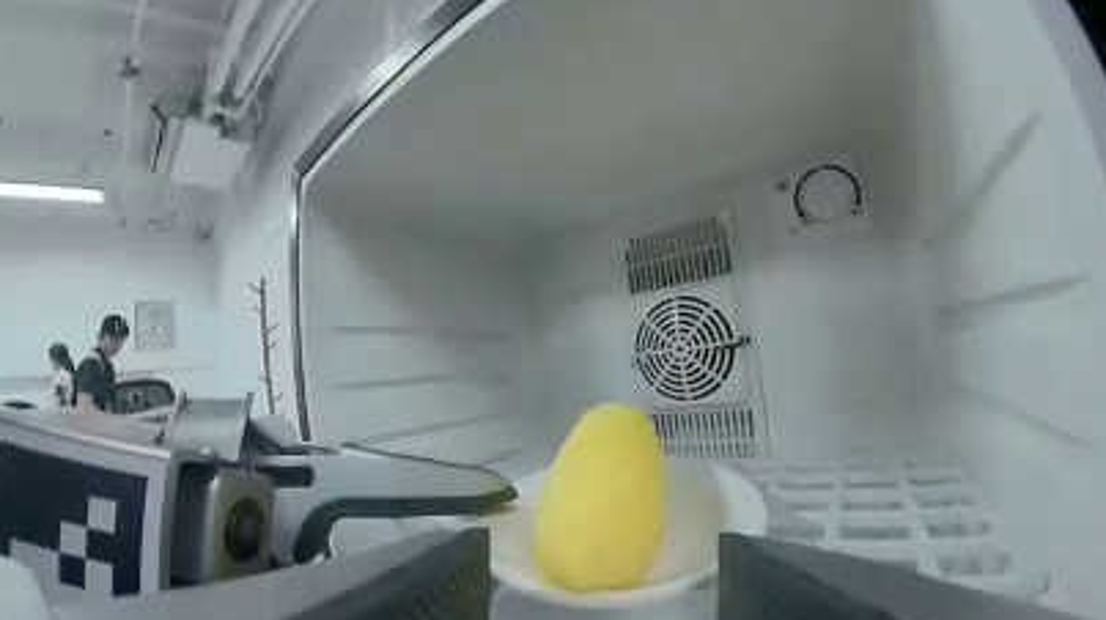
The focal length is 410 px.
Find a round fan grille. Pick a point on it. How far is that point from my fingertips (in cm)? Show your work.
Where the fingertips would meet: at (569, 525), depth ≈ 10.7 cm
Round fan grille: at (684, 349), depth ≈ 31.4 cm
Ahead = object depth - fingertip depth = 31.4 - 10.7 = 20.7 cm
Right of the fingertips ≈ 7.6 cm
Down from the fingertips ≈ -3.8 cm
Distance = √(ahead² + right² + down²) = √(20.7² + 7.6² + (-3.8)²) = 22.4 cm
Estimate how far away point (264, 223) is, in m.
2.317
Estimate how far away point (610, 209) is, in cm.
35.4
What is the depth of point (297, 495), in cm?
12.9
